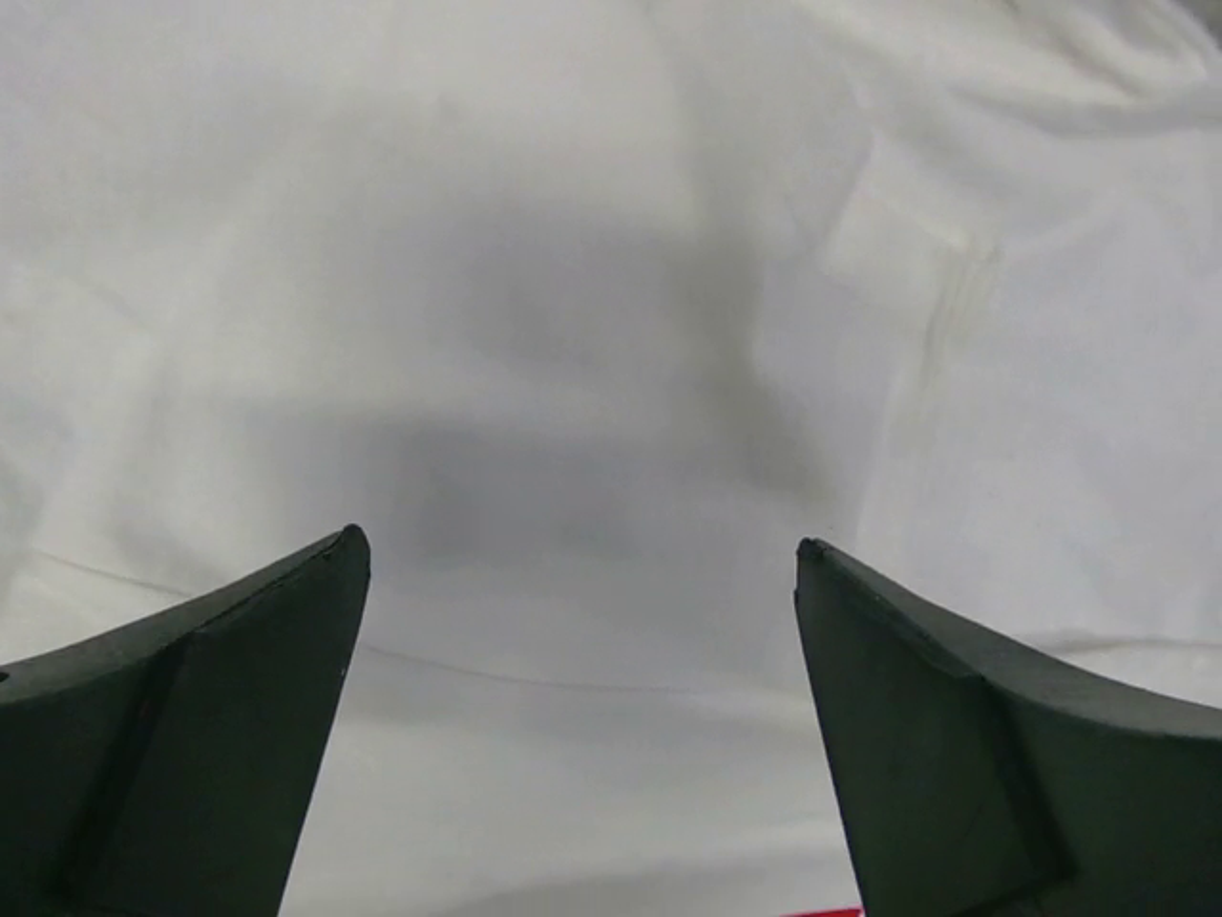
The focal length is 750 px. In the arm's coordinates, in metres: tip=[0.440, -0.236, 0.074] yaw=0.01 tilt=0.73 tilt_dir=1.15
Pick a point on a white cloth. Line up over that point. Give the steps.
White cloth: pixel (600, 300)
Spot straight below the gripper: (513, 480)
Offset right in the picture ≈ 0.024 m
Offset up in the picture ≈ 0.048 m
Picture right, in the arm's axes = (cos(yaw), sin(yaw)) = (cos(0.01), sin(0.01)) = (1.000, 0.010)
Picture up, in the arm's axes = (-sin(yaw), cos(yaw)) = (-0.010, 1.000)
Move = offset right × picture right + offset up × picture up = 0.024 × (1.000, 0.010) + 0.048 × (-0.010, 1.000) = (0.024, 0.048) m
Target = tip + move = (0.440, -0.236) + (0.024, 0.048) = (0.464, -0.188) m
Length of the move = √(0.024² + 0.048²) = 0.054 m
Lined up before the move (within 0.02 m)? 0.054 ≥ 0.02, so no
